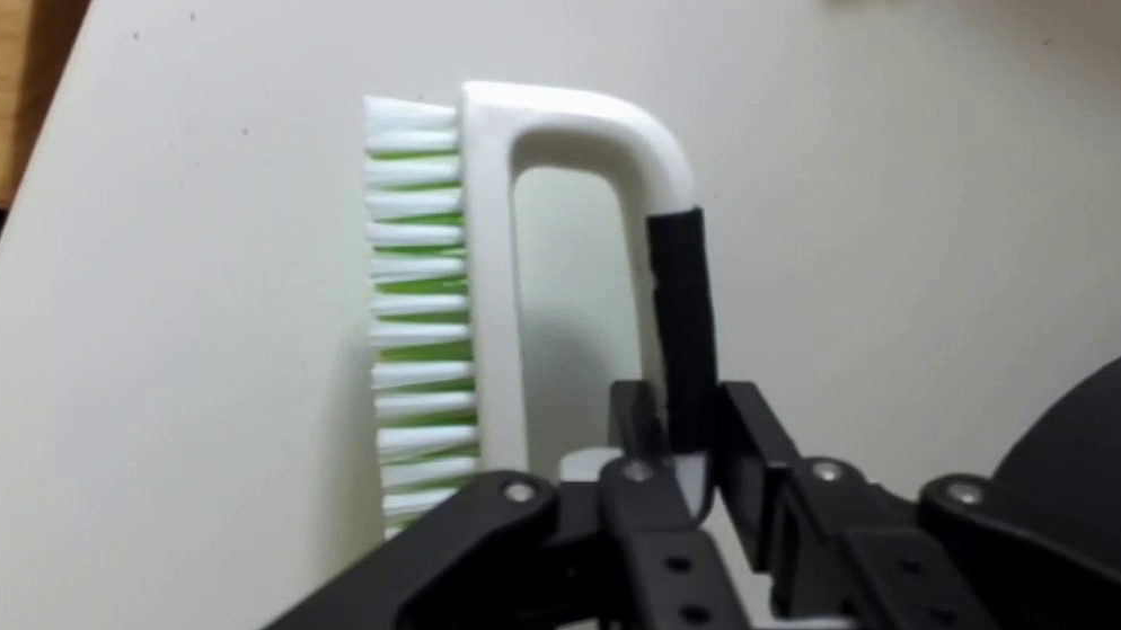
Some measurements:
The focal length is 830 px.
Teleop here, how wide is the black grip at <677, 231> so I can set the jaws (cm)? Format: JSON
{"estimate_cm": 1.1}
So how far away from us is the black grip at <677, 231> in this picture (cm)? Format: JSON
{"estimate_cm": 15.4}
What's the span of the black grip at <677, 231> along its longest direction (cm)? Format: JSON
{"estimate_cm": 4.5}
